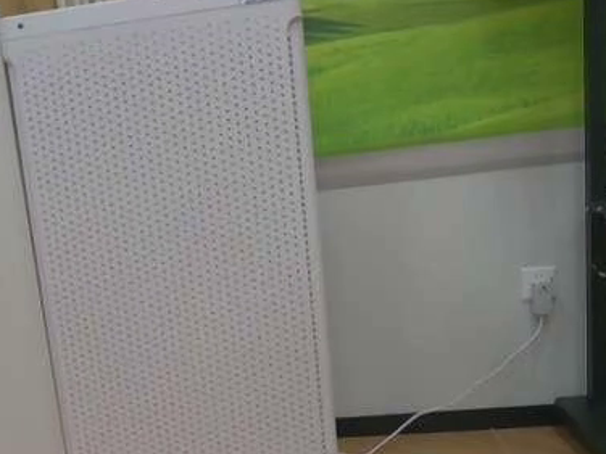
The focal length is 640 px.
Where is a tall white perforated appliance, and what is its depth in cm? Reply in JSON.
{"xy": [160, 105], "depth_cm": 113.4}
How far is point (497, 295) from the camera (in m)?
1.641
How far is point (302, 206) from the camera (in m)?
1.143
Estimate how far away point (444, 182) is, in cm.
160.1
